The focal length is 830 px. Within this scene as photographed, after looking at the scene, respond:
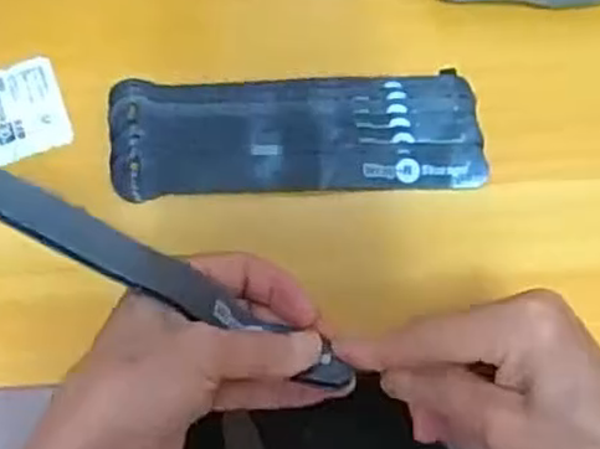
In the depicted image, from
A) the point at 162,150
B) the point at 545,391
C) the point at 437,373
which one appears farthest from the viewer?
the point at 162,150

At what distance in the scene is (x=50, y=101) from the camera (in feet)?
1.54

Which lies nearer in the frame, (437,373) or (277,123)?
(437,373)

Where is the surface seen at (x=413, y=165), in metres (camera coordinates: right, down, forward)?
(0.061, -0.032, 0.450)

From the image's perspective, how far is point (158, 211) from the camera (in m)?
0.44

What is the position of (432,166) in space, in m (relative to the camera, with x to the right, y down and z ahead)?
(0.072, -0.032, 0.449)

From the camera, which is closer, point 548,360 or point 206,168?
point 548,360

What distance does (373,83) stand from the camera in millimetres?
467

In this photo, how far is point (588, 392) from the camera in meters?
0.29

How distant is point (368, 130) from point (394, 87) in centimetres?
3.1

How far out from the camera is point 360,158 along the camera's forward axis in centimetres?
45.4

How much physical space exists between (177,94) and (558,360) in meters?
0.26

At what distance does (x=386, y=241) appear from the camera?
1.484 feet

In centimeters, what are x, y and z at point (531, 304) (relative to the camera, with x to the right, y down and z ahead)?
(8.5, 2.9, 30.4)

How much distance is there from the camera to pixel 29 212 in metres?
0.32

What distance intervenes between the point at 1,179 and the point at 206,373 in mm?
109

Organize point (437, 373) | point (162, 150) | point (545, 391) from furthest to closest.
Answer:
point (162, 150) → point (437, 373) → point (545, 391)

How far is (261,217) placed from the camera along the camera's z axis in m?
0.45

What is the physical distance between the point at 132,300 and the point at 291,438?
0.26 metres

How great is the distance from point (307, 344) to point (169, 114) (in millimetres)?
175

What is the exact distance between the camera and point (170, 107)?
45.3cm
